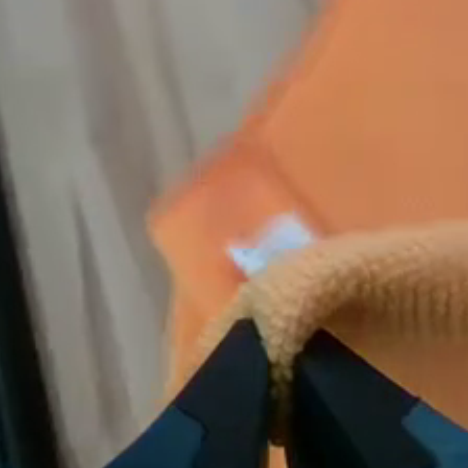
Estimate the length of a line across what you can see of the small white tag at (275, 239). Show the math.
Physical span ≈ 2.4 cm
Edge pixels: (235, 262), (303, 224)
Span in the image = √((303 − 235)² + (262 − 224)²) = 78 px
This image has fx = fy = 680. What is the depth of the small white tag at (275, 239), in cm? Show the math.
Distance = focal length × physical span / span in the image = 680 × 2.4 / 78 = 20.9 cm
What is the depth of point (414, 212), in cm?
19.2
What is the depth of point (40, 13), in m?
0.31
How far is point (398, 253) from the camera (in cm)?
10.9
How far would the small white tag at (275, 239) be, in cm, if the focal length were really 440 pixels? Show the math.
Distance = focal length × physical span / span in the image = 440 × 2.4 / 78 = 13.5 cm
